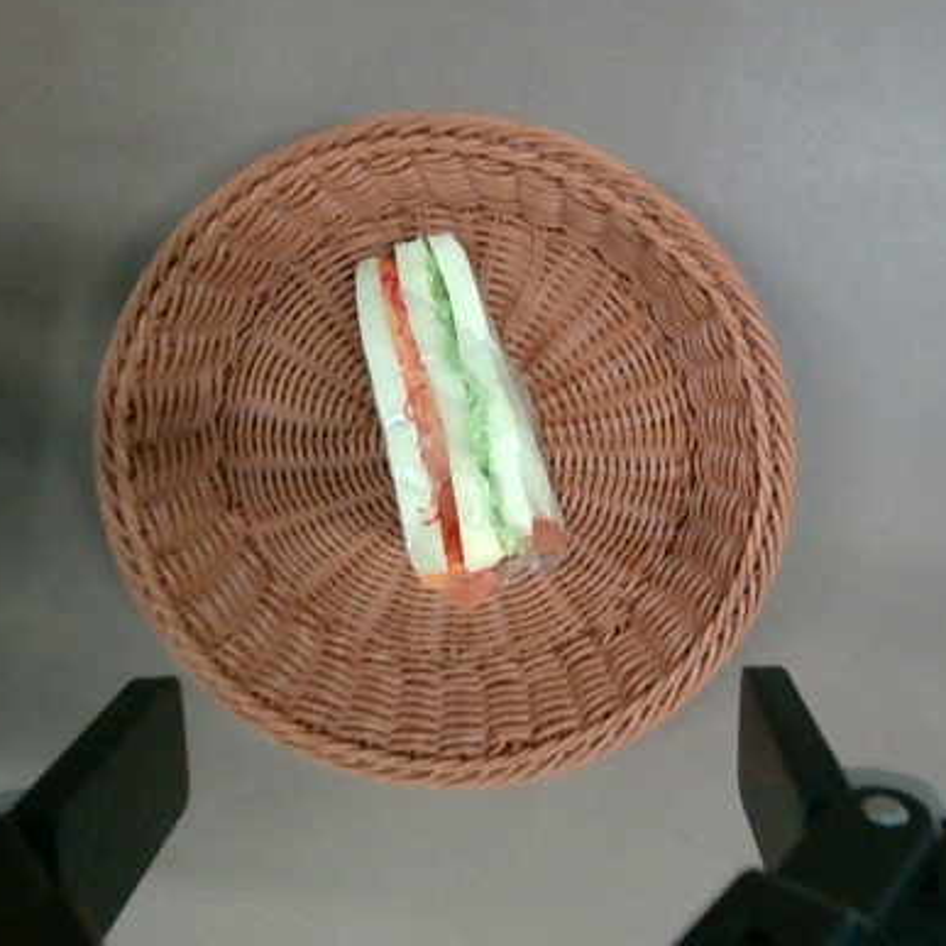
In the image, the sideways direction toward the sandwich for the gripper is left.
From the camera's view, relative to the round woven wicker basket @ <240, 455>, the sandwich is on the right.
